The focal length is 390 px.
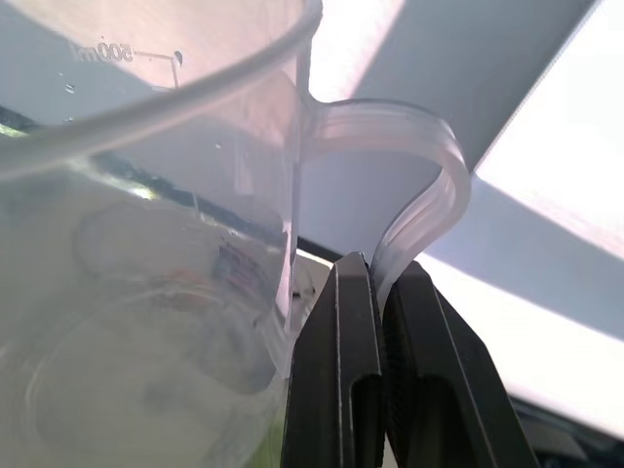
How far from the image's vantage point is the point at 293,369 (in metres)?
0.061

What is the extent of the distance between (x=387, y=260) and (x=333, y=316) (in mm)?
17

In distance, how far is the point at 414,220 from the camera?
0.240 ft

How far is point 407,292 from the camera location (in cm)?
7.1

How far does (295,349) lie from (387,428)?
0.024 meters

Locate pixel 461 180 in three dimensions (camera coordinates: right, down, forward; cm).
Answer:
(2.8, -0.9, 7.1)

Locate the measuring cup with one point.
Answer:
(146, 244)

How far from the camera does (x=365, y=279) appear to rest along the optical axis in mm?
75

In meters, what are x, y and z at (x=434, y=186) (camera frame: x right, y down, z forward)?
(0.024, -0.008, 0.074)

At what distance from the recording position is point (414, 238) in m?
0.074

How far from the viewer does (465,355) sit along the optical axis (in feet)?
0.202

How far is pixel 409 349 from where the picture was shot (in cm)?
6.7

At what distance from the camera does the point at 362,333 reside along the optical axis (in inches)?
2.62
